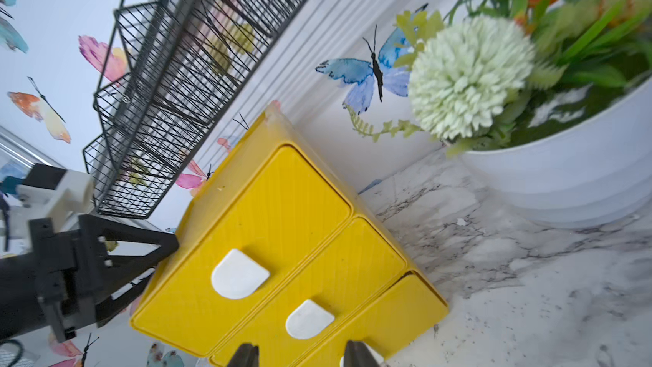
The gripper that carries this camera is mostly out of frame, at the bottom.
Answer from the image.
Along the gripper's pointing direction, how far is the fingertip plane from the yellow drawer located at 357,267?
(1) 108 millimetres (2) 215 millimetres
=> (1)
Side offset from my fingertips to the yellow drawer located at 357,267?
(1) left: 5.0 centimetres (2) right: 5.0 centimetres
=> (2)
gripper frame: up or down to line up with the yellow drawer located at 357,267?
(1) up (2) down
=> (2)
